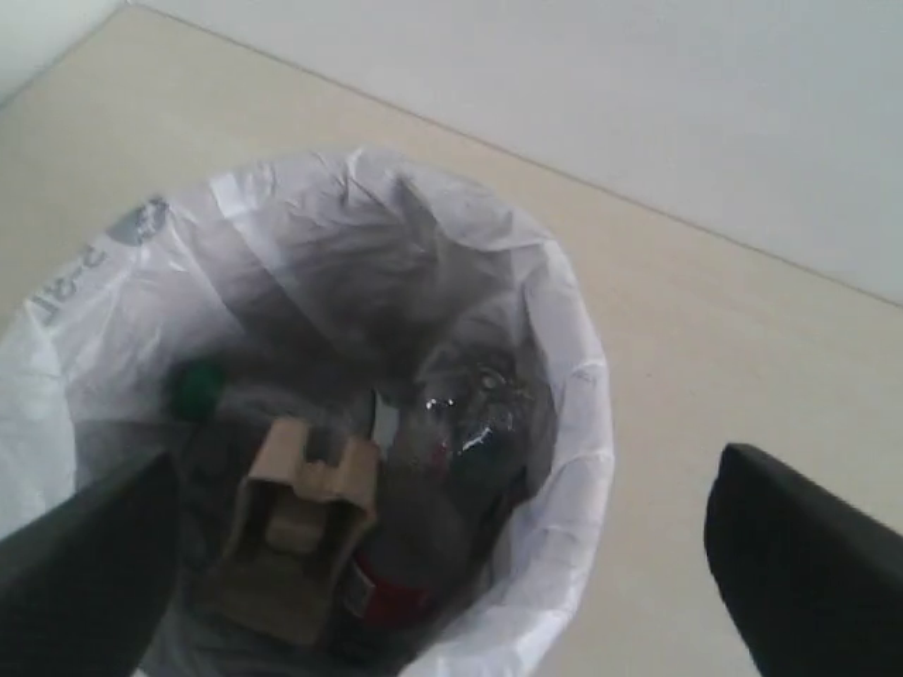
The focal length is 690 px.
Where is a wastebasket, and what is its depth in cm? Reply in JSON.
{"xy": [572, 425], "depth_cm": 24.2}
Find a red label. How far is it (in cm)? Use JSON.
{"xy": [402, 590], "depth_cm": 34.9}
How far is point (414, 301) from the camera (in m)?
0.39
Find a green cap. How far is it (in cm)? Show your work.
Pixel: (199, 388)
Endpoints: (196, 358), (196, 422)
Apparent size = 422 - 358 = 64 px
Actual size: about 3.6 cm
Distance = focal length * actual size / apparent size = 690 * 3.6 / 64 = 38.8 cm
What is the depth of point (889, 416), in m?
0.47
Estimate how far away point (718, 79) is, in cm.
43.1
